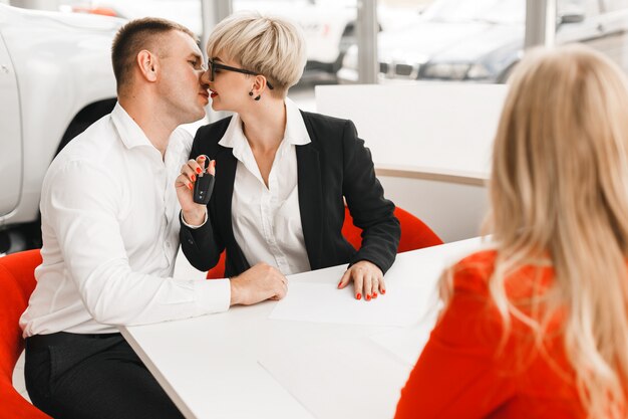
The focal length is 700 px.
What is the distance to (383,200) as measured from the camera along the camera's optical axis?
6.77 ft

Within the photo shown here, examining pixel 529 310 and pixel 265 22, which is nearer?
pixel 529 310

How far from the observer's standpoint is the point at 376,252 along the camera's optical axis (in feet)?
5.88

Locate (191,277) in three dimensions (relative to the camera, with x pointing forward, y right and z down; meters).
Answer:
(3.54, -0.63, 0.35)

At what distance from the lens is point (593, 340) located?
77cm

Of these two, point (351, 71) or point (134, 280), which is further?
point (351, 71)

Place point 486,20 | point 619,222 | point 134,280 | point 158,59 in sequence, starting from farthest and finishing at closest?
point 486,20 > point 158,59 > point 134,280 > point 619,222

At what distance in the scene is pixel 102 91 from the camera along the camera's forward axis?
144 inches

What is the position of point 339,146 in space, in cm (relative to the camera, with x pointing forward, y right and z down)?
(202, 7, -18)

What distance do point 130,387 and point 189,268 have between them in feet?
7.11

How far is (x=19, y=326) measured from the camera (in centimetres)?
173

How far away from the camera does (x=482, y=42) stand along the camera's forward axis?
4.16m

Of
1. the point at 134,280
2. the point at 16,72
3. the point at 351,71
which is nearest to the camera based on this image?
the point at 134,280

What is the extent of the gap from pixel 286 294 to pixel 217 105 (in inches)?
27.5

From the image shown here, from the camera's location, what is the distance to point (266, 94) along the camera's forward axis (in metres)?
2.02

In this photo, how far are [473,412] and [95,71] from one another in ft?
10.5

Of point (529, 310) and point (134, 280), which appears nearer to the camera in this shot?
point (529, 310)

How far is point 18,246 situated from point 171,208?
1951 mm

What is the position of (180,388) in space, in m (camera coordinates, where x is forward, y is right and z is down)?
(1.20, -0.23, 0.31)

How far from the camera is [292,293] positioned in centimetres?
163

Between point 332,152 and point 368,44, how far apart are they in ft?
9.50

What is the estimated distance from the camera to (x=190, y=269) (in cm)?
369

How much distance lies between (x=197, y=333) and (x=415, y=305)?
1.60ft
